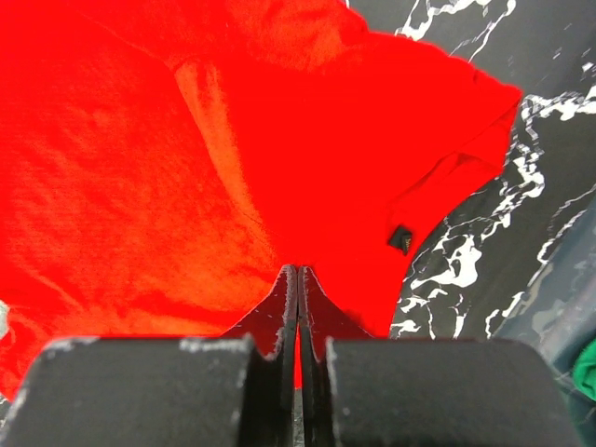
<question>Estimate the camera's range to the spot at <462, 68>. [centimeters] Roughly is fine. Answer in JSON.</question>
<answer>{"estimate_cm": 24}</answer>
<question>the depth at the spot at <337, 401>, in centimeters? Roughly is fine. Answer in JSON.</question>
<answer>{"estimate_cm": 3}</answer>
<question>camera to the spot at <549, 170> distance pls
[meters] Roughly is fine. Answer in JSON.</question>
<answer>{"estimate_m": 0.26}</answer>
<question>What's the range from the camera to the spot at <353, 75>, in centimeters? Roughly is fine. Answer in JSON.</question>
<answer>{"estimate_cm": 25}</answer>
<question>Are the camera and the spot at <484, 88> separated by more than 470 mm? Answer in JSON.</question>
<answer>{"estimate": false}</answer>
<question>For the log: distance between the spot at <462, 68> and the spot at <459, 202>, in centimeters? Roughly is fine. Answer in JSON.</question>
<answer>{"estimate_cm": 9}</answer>
